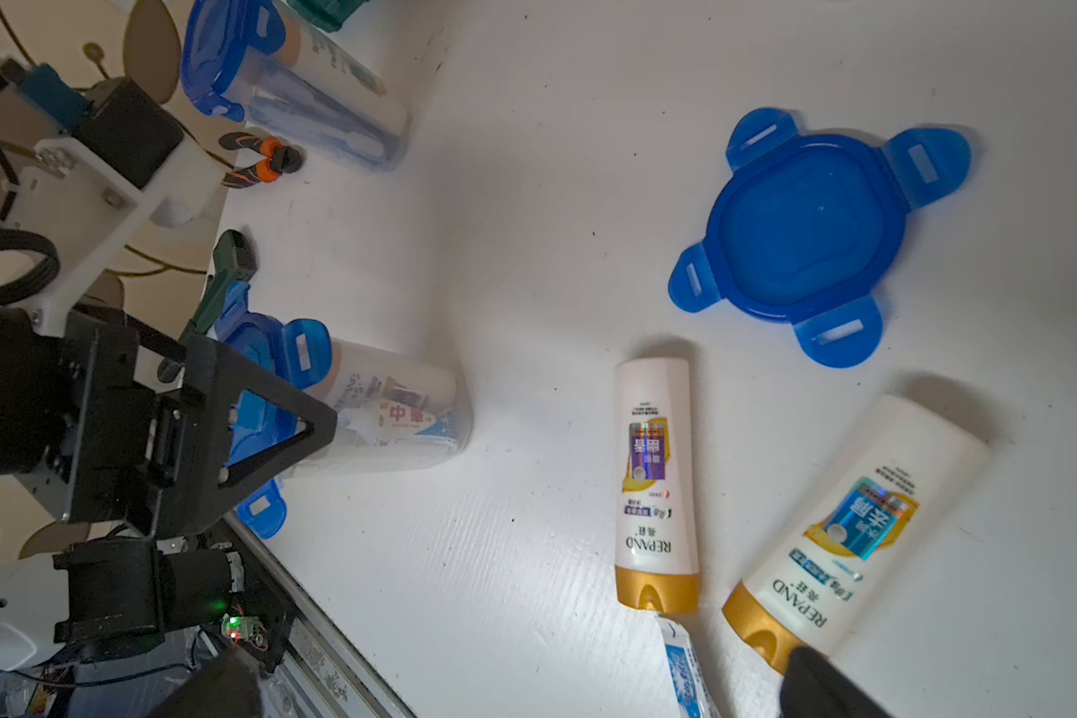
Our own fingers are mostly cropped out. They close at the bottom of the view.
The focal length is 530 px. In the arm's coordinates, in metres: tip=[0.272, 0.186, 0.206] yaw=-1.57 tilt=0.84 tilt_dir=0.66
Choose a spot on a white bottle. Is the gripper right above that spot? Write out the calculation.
White bottle: pixel (906, 464)
Going straight down, the gripper lands at: (744, 552)
Offset right in the picture ~ 0.066 m
Offset up in the picture ~ 0.038 m
Picture right, in the arm's axes = (cos(yaw), sin(yaw)) = (cos(-1.57), sin(-1.57)) = (0.001, -1.000)
Picture up, in the arm's axes = (-sin(yaw), cos(yaw)) = (1.000, 0.001)
Move = offset right * picture right + offset up * picture up = 0.066 * (0.001, -1.000) + 0.038 * (1.000, 0.001) = (0.038, -0.066) m
New position = tip + move = (0.272, 0.186) + (0.038, -0.066) = (0.310, 0.120) m
Length of the move = sqrt(0.038**2 + (-0.066)**2) = 0.076 m
Lined up (within 0.02 m)? 0.076 >= 0.02, so no
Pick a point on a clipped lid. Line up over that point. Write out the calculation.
Clipped lid: pixel (237, 23)
Going straight down, the gripper lands at: (744, 552)
Offset right in the picture ~ -0.245 m
Offset up in the picture ~ 0.288 m
Picture right, in the arm's axes = (cos(yaw), sin(yaw)) = (cos(-1.57), sin(-1.57)) = (0.001, -1.000)
Picture up, in the arm's axes = (-sin(yaw), cos(yaw)) = (1.000, 0.001)
Move = offset right * picture right + offset up * picture up = -0.245 * (0.001, -1.000) + 0.288 * (1.000, 0.001) = (0.288, 0.245) m
New position = tip + move = (0.272, 0.186) + (0.288, 0.245) = (0.560, 0.431) m
Length of the move = sqrt(0.288**2 + 0.245**2) = 0.378 m
Lined up before moving (within 0.02 m)? 0.378 >= 0.02, so no
